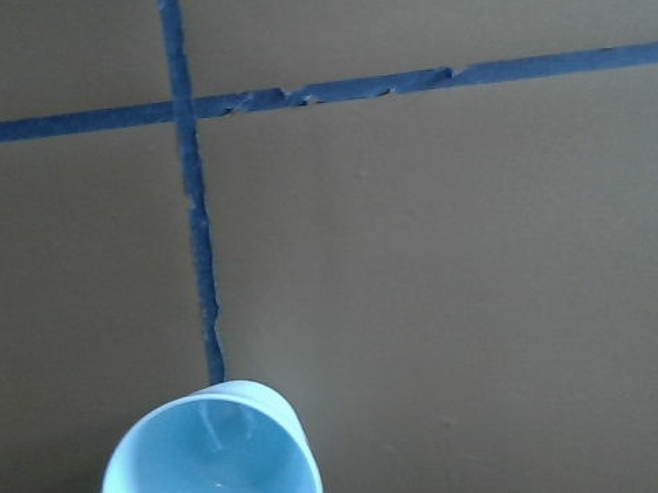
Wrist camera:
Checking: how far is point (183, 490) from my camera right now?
27.9 cm

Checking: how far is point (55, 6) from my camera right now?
30.7 cm

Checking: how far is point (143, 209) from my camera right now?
30.5 cm

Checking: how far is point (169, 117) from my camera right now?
30.6 cm

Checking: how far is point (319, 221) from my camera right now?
30.4 cm

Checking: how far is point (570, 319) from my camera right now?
30.3 cm

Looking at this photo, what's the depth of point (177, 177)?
30.5 cm

